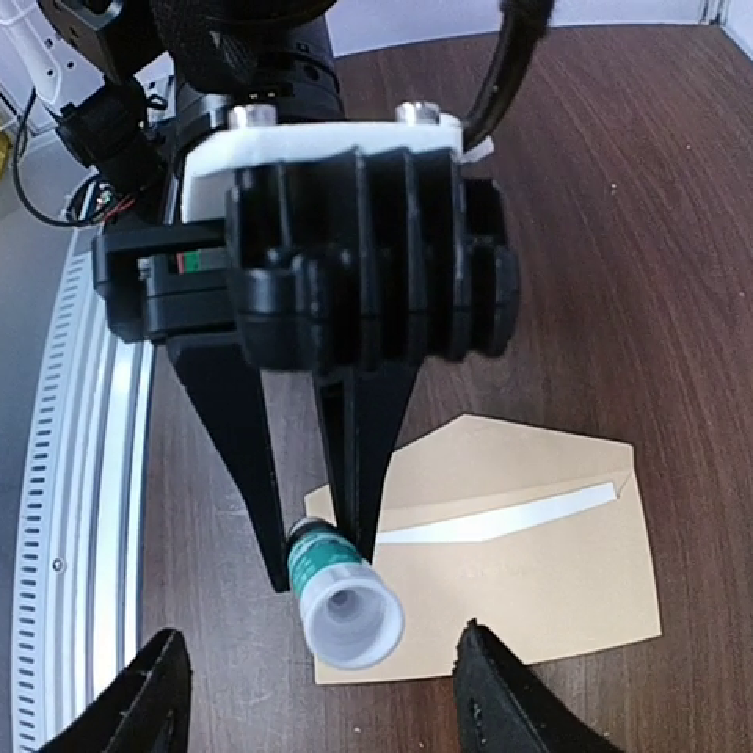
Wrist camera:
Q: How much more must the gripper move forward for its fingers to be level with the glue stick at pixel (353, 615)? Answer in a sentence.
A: Along where the gripper points, the separation between its tips and the glue stick at pixel (353, 615) is 10 mm.
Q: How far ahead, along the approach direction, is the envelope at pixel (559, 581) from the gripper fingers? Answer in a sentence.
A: The envelope at pixel (559, 581) lies ahead of the gripper tips, along the gripper axis, by 149 mm.
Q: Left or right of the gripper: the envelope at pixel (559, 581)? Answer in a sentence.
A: From the hand's current position, the envelope at pixel (559, 581) is to the right.
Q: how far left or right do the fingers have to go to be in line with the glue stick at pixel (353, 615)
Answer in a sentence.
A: The horizontal offset in the image from the tool tip to the glue stick at pixel (353, 615) is 6 mm right.
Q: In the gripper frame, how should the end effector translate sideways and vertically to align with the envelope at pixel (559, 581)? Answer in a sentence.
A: It's 148 mm right and 145 mm down in the gripper's frame.
